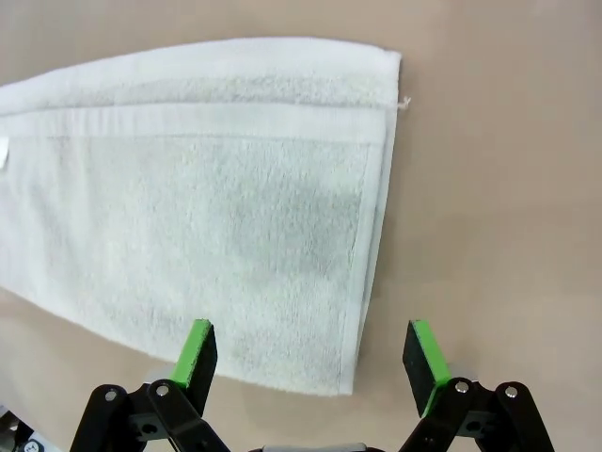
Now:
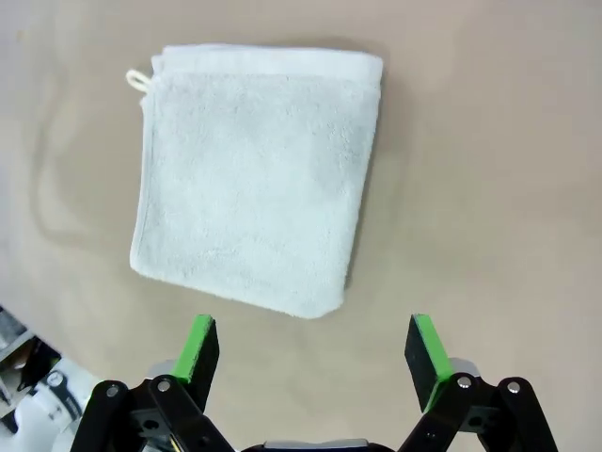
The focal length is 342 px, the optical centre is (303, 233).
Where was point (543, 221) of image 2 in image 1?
[539, 245]
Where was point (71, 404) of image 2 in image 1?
out of view
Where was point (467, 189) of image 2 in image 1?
[424, 217]
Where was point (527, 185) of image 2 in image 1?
[511, 197]
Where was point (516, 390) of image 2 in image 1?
on the gripper
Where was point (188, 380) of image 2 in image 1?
on the gripper
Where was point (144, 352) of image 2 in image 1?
hidden
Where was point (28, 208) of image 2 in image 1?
out of view
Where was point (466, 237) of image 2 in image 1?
[431, 283]
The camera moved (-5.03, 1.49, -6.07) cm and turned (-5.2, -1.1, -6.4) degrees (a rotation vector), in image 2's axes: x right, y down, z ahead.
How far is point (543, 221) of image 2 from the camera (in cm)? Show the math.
In image 1: (539, 245)
Lens distortion: too large to triangulate
Depth by eye ≈ 20.7 cm
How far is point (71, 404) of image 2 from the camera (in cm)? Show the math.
In image 1: out of view, so can't triangulate
Depth by eye ≈ 53.7 cm
